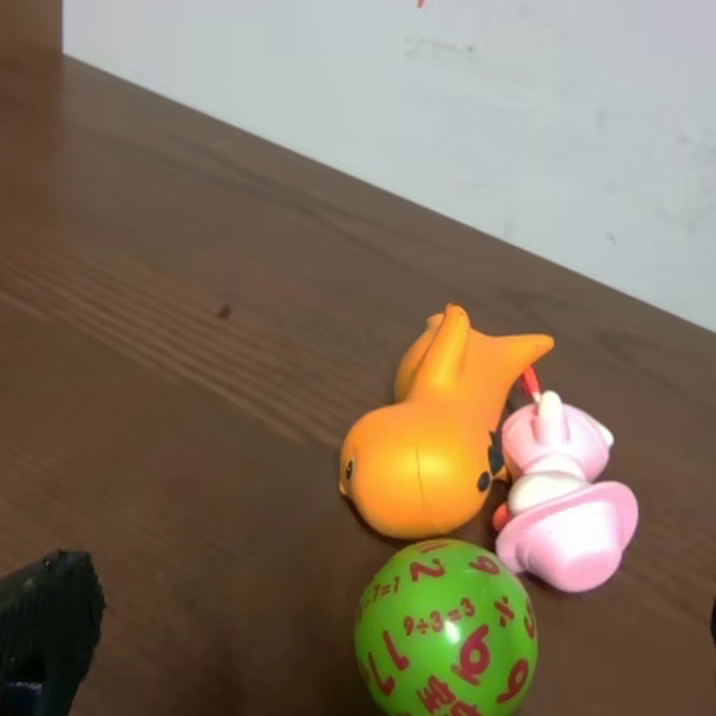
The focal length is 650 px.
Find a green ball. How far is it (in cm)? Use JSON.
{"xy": [447, 643], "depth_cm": 21.0}
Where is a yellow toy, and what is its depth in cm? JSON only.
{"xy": [417, 475], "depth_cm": 27.3}
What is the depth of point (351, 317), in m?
0.443
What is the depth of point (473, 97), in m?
0.562
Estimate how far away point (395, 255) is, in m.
0.533
